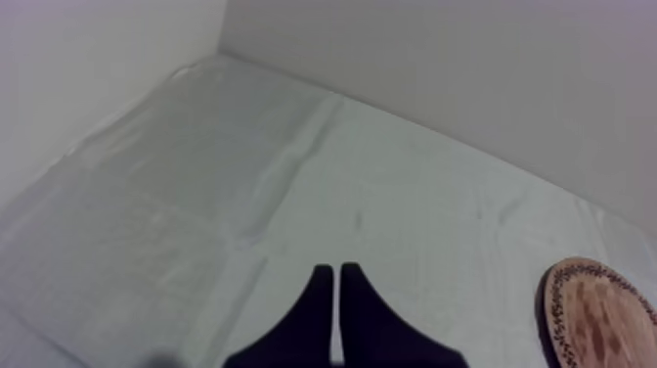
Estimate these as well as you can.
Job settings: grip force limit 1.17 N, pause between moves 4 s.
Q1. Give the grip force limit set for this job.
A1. 1.17 N

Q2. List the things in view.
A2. A pale covered surface, plain pale walls, dark gripper fingers and a round brownish object with a patterned rim.

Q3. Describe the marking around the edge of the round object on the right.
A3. A dark, ornate decorative band

Q4. What's the distance from my viewpoint to the pale wall at <440, 69>? Use millimeters. Reply in plain English.
A4. The camera is 551 mm from the pale wall at <440, 69>.

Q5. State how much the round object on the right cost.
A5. I can't tell its price from the photo.

Q6. Please tell me the depth of point <137, 328> as seen from the camera. Use millimeters. Reply in plain English.
A6. I'd estimate 257 mm.

Q7. Is the gap between the camera and point <448, 67> smaller than 200 mm? Answer yes or no.
A7. No.

